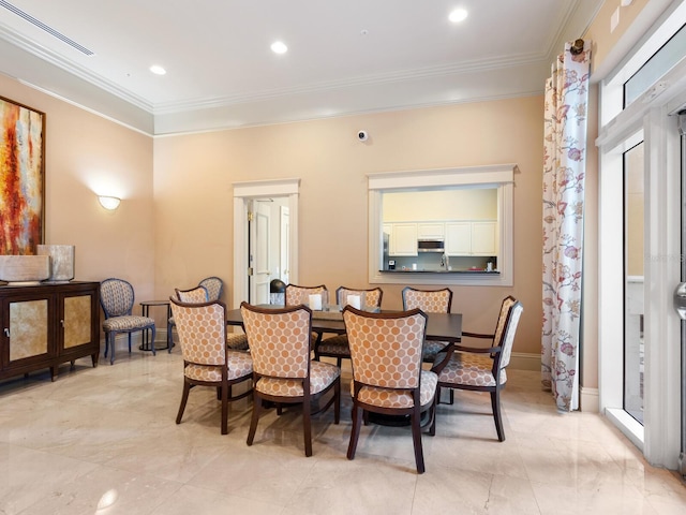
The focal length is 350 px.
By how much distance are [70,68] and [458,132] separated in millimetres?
4558

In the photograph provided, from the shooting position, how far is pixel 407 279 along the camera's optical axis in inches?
167

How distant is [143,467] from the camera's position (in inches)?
79.9

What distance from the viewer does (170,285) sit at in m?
5.19

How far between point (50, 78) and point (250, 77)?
7.12 feet

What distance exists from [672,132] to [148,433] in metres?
3.82

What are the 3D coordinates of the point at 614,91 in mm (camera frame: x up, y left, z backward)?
(1276, -2093, -2684)

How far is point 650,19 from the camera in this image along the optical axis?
2035mm

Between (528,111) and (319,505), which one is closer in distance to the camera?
(319,505)

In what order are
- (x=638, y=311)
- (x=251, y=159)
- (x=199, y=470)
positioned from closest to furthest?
(x=199, y=470)
(x=638, y=311)
(x=251, y=159)

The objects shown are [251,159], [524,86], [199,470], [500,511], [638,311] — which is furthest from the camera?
[251,159]

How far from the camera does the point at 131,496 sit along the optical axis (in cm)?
178

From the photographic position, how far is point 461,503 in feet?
5.68

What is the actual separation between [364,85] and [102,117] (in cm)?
340

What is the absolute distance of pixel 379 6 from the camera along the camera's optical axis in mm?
3059

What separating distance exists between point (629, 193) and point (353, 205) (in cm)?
271

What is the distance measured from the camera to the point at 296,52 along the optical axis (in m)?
3.75

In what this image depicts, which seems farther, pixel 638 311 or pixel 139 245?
pixel 139 245

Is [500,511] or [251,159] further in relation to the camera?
[251,159]

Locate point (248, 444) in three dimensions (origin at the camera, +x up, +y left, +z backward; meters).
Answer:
(-1.22, 0.62, -2.28)

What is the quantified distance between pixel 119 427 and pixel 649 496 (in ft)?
10.7

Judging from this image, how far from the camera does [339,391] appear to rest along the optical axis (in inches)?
101

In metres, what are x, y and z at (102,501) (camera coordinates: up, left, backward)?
(-1.22, 1.20, -1.74)
